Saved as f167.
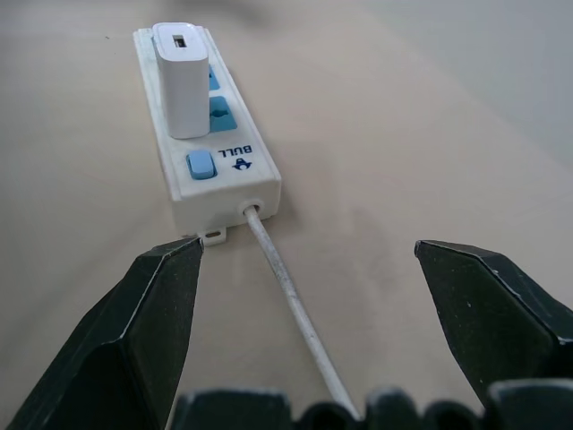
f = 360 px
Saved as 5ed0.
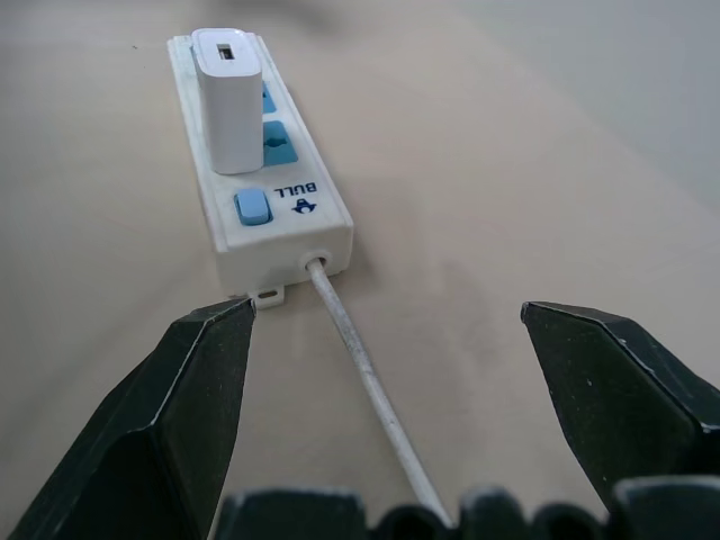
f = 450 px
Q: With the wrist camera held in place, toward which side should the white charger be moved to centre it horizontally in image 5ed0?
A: right
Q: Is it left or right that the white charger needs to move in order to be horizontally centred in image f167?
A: right
